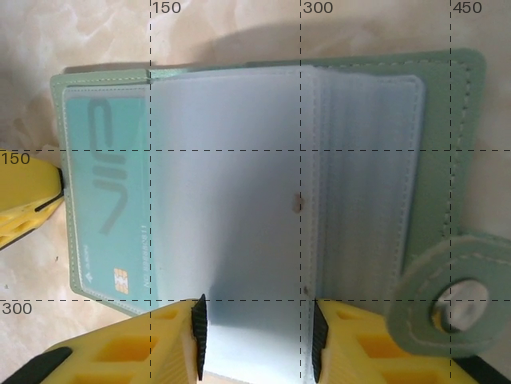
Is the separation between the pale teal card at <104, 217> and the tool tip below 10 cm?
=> yes
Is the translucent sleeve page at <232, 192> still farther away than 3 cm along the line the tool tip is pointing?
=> no
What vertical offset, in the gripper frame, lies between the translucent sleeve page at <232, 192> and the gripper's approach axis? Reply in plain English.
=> Moving 3.3 cm up aligns it.
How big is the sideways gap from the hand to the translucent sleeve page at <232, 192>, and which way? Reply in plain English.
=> Looks like 0.7 cm left.
